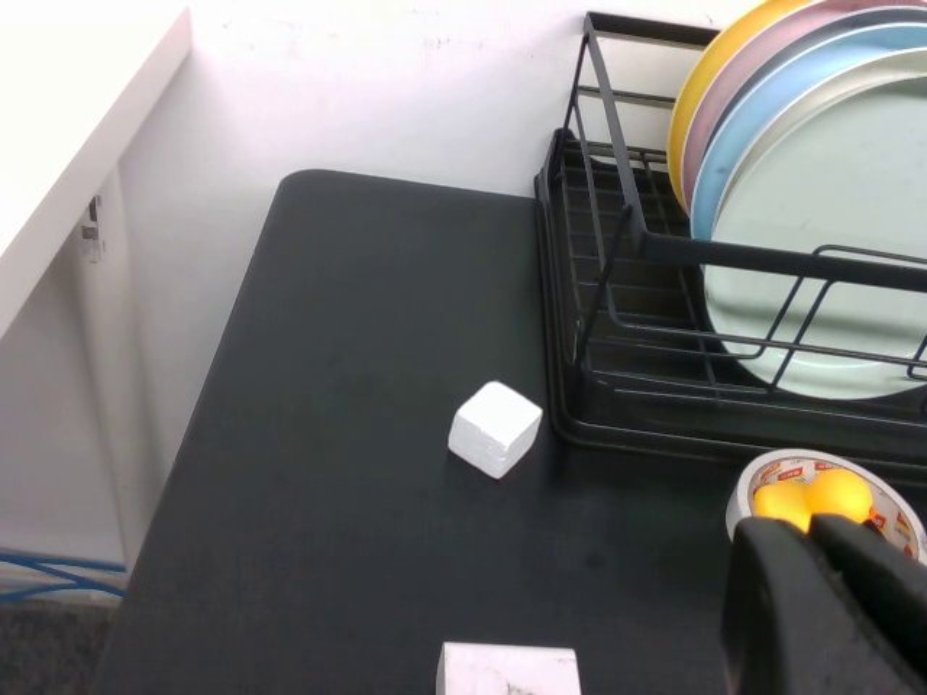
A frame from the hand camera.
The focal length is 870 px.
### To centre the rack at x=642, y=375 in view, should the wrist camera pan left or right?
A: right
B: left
A

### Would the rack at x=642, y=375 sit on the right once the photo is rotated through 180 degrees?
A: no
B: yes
A

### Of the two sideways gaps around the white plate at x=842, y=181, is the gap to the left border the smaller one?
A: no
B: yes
A

